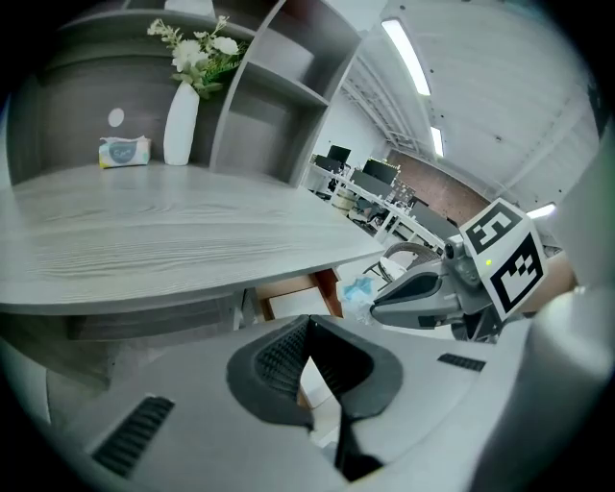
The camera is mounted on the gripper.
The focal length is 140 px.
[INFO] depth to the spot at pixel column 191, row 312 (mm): 405
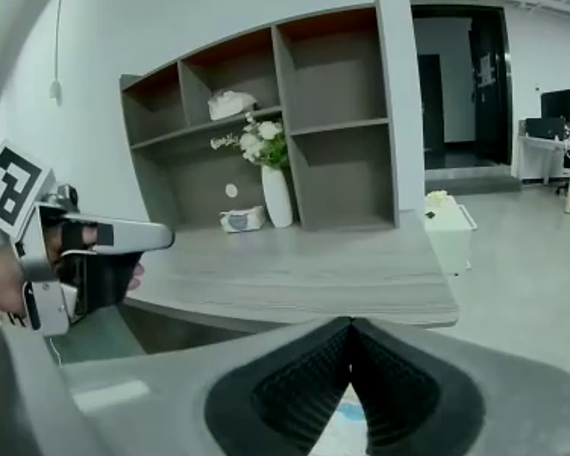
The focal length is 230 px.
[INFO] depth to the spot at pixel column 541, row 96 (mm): 1346
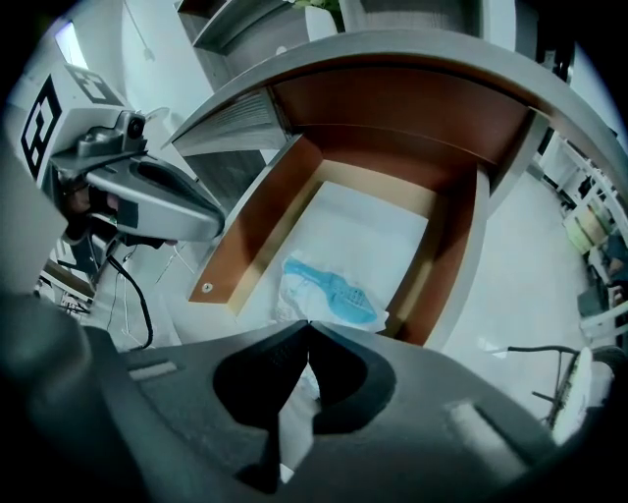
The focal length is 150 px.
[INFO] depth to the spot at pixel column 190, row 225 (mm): 86
